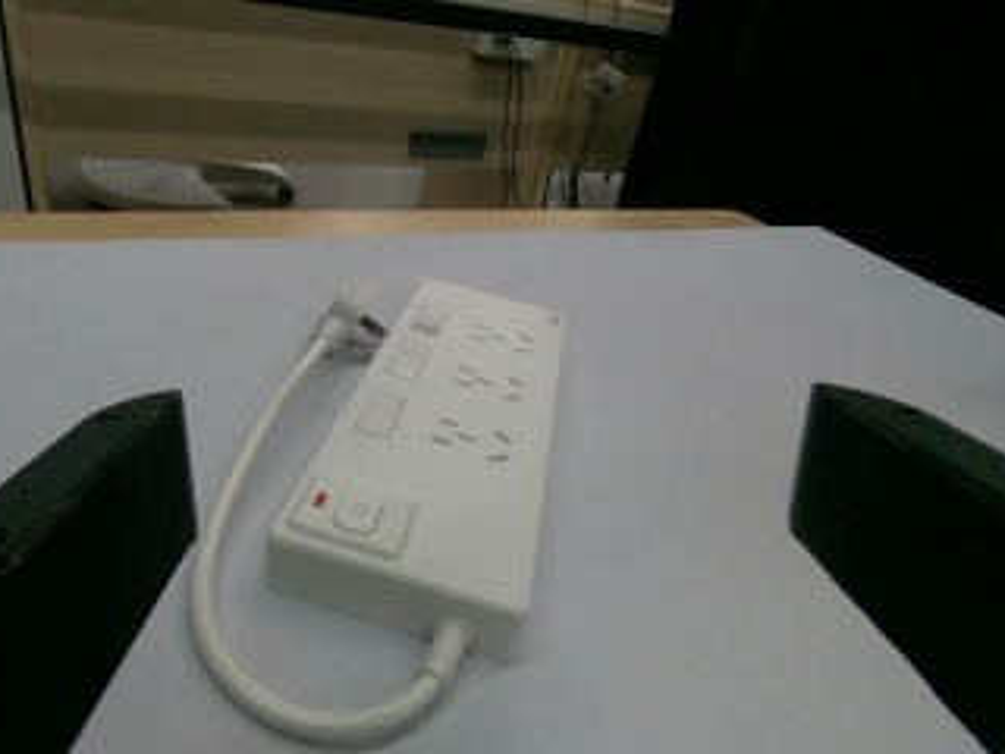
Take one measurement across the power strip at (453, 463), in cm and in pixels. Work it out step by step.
Physical size ≈ 8.3 cm
Endpoints: (333, 427), (540, 490)
Size in the image = √((540 − 333)² + (490 − 427)²) = 216 px
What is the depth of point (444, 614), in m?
0.214
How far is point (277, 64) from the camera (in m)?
1.380
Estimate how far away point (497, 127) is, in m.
1.663
